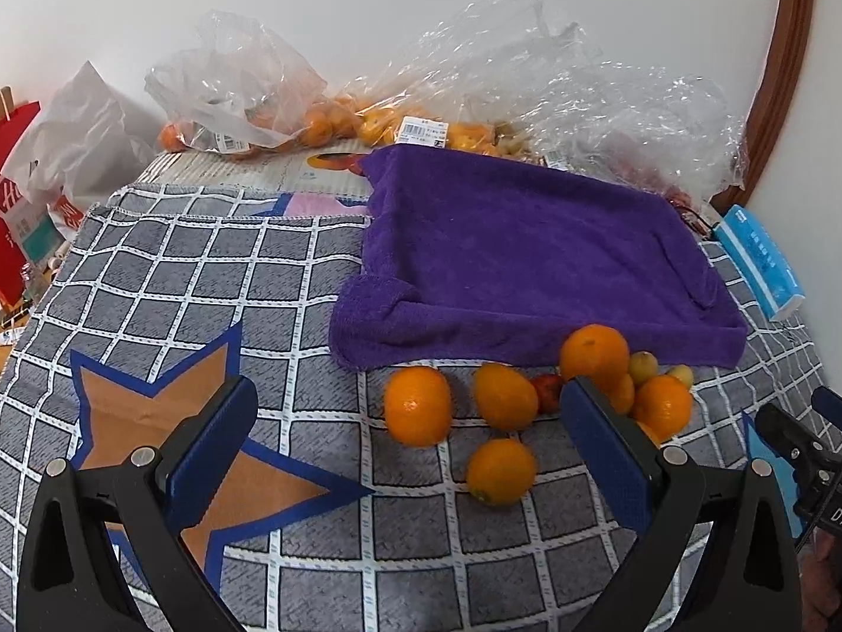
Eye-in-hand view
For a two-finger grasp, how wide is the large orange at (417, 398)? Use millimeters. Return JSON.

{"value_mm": 31}

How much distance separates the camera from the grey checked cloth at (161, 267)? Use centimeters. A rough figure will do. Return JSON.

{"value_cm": 23}

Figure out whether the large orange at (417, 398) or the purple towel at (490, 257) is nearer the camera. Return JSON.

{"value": "large orange"}

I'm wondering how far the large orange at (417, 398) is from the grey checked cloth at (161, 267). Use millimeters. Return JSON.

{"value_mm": 212}

